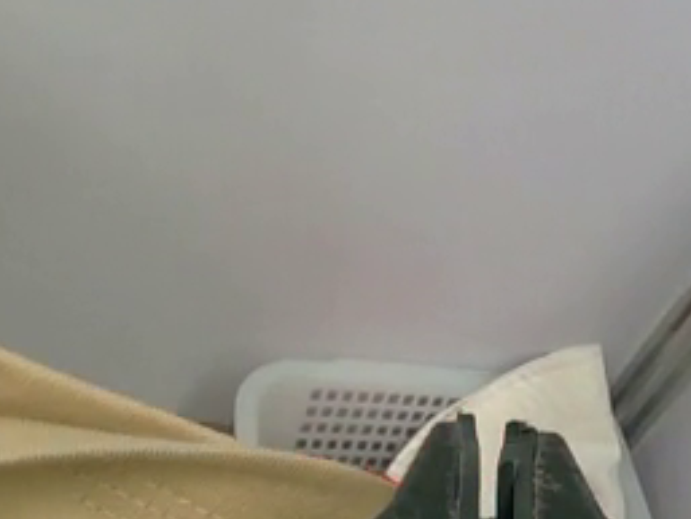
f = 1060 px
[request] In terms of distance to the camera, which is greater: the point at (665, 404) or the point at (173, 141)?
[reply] The point at (665, 404).
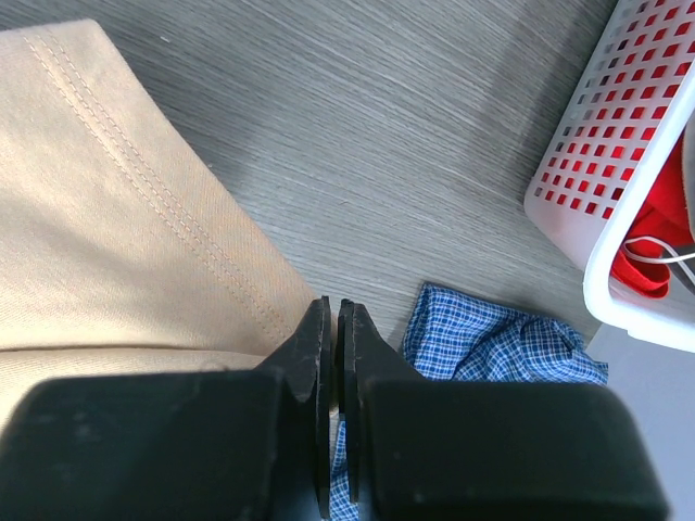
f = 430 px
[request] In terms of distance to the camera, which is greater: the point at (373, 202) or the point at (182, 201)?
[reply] The point at (373, 202).
